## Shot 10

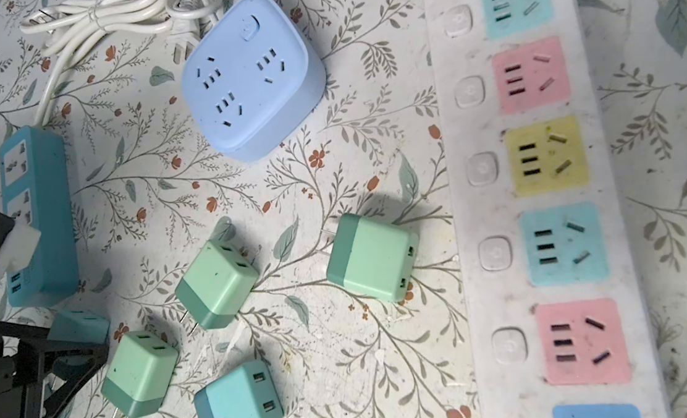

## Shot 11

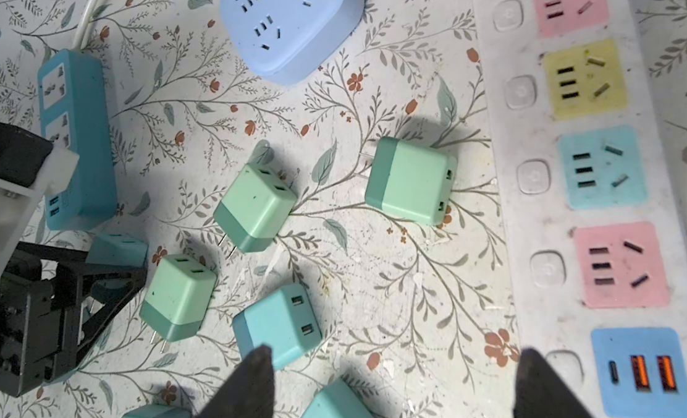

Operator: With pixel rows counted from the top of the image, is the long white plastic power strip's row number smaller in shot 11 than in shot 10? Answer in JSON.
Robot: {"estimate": "yes"}
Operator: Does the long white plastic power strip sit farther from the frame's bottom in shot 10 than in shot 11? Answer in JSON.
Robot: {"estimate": "no"}
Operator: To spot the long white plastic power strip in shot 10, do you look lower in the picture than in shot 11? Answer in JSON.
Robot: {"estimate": "yes"}
